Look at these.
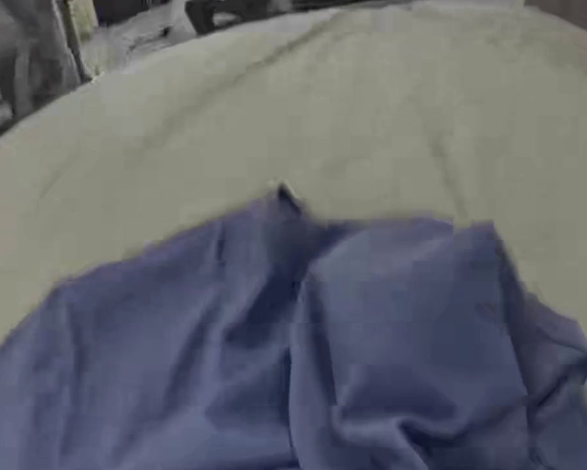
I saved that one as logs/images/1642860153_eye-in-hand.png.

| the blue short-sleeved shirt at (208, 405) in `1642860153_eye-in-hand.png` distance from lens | 13.3 cm |
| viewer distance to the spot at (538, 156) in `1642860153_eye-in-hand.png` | 24.2 cm |
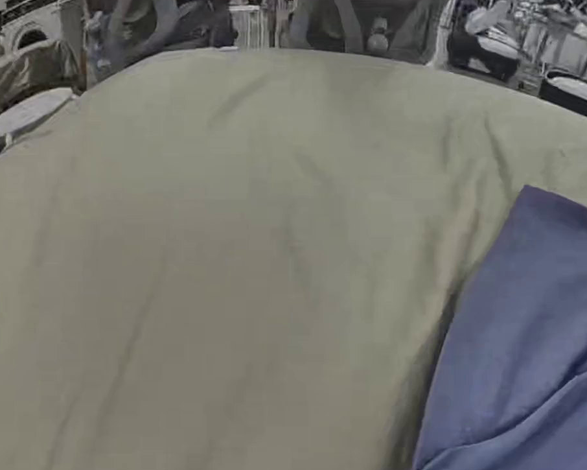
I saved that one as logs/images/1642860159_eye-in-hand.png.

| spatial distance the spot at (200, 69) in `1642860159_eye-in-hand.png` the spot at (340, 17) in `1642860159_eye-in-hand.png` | 42.5 cm |
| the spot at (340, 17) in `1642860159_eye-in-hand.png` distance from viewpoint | 94.7 cm |
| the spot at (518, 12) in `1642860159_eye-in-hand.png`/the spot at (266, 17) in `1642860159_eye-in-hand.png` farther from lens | the spot at (518, 12) in `1642860159_eye-in-hand.png` |
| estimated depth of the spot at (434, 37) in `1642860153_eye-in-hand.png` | 48.1 cm |
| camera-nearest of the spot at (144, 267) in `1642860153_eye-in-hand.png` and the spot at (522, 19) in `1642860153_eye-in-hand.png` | the spot at (144, 267) in `1642860153_eye-in-hand.png` |
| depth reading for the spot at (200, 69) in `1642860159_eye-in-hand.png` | 78.8 cm |
